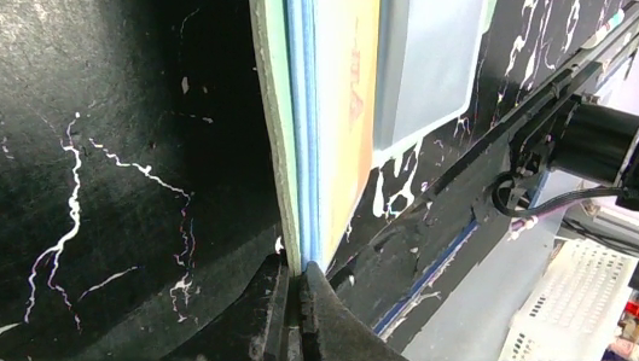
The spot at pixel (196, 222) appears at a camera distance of 14.8 cm.
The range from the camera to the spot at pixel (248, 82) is 14.4 cm.
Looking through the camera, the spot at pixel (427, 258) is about 33.2 cm away.
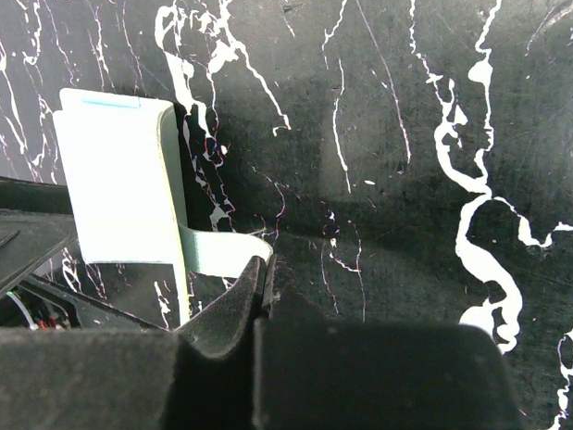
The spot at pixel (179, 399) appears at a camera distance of 4.3 cm.
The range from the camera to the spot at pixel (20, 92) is 30.1 cm.
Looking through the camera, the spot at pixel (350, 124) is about 16.3 cm away.
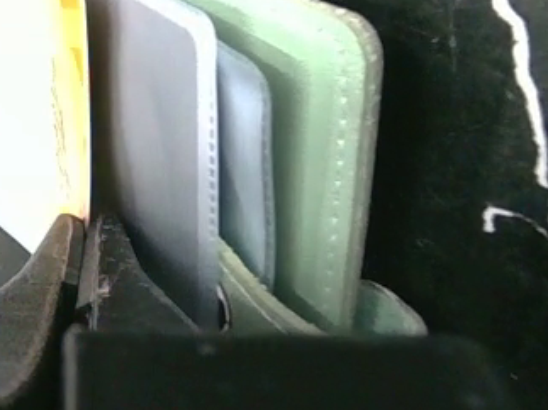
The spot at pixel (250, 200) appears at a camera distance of 11.3 cm.
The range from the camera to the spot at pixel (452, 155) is 9.9 cm.
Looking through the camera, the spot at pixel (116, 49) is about 13.3 cm away.
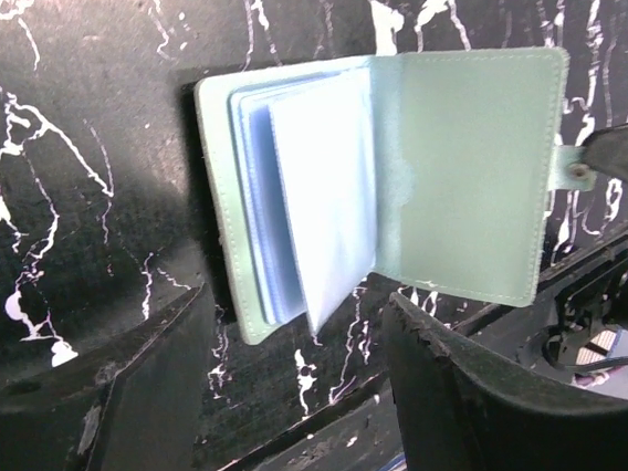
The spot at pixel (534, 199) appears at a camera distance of 19.0 cm.
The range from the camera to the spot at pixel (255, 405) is 22.7 cm.
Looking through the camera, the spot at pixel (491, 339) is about 35.0 cm away.
